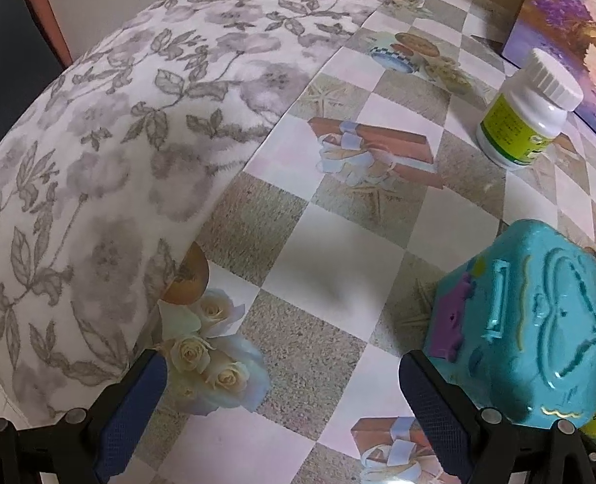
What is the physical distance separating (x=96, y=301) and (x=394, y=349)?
18.2cm

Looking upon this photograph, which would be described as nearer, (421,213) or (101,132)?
(421,213)

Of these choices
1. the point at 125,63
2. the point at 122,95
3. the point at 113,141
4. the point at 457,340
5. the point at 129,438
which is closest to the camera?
the point at 129,438

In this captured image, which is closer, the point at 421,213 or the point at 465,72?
the point at 421,213

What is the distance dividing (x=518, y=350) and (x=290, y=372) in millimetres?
112

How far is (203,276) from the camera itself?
0.544ft

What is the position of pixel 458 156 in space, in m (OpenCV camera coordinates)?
(0.127, -0.069, 0.210)

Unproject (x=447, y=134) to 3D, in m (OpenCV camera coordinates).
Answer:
(0.123, -0.091, 0.218)

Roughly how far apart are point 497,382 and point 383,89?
0.237 metres

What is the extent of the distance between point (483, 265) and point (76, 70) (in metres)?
0.432

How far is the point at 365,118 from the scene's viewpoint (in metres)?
0.216

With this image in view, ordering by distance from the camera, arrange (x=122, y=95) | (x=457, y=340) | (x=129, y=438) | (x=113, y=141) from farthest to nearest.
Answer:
(x=122, y=95)
(x=113, y=141)
(x=457, y=340)
(x=129, y=438)

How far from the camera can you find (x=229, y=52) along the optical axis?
0.247 meters

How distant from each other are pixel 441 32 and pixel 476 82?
108 mm

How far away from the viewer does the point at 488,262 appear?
0.105 metres

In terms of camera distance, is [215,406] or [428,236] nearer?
[215,406]

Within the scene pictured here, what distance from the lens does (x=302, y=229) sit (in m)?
0.179

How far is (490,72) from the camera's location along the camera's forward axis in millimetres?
270

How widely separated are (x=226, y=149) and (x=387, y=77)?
16.3cm

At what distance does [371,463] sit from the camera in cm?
13.0

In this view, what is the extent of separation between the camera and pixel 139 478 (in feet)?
0.384

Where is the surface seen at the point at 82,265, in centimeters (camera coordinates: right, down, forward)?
(-14.3, 1.3, 16.5)

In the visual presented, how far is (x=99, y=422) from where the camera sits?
0.058m
